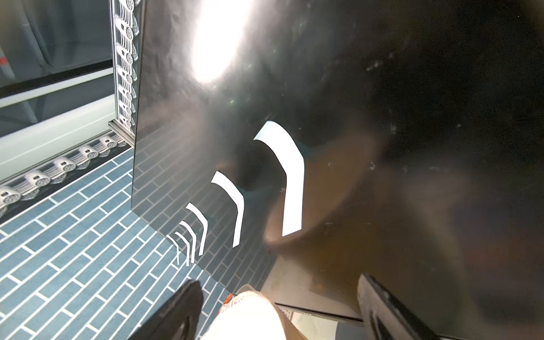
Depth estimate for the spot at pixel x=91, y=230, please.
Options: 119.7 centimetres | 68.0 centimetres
68.0 centimetres
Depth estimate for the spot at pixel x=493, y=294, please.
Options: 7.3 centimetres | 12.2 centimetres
12.2 centimetres
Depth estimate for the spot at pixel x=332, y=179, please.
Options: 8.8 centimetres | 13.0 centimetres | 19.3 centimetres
13.0 centimetres
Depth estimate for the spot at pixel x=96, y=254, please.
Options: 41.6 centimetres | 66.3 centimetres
66.3 centimetres
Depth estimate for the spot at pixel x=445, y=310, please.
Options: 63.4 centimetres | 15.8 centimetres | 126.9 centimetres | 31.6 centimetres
15.8 centimetres
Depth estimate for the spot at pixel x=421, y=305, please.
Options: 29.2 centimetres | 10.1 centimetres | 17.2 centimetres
17.2 centimetres
